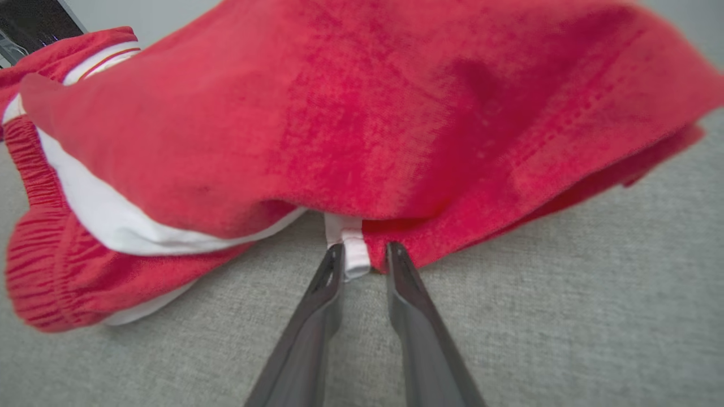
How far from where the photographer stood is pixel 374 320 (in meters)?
0.09

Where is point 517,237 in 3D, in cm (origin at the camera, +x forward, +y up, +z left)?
(10.4, -1.3, -6.0)

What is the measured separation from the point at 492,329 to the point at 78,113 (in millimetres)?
158

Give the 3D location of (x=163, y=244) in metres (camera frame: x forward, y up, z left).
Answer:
(0.088, -0.014, 0.062)

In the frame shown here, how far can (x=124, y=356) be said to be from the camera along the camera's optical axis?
10.1 cm

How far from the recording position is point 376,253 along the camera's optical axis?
0.10 metres

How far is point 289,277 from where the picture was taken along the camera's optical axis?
0.11m

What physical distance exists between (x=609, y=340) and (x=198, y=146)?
13.2 cm

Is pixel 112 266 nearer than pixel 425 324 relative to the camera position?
No

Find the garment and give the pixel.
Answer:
[339,113]

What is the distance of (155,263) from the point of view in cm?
9.4

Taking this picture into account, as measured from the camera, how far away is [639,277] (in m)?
0.09

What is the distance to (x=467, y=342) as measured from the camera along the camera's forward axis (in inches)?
3.34

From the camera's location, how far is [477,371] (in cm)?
8.0

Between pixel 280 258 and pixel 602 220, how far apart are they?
0.412ft

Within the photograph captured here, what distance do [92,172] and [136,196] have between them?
0.03 m
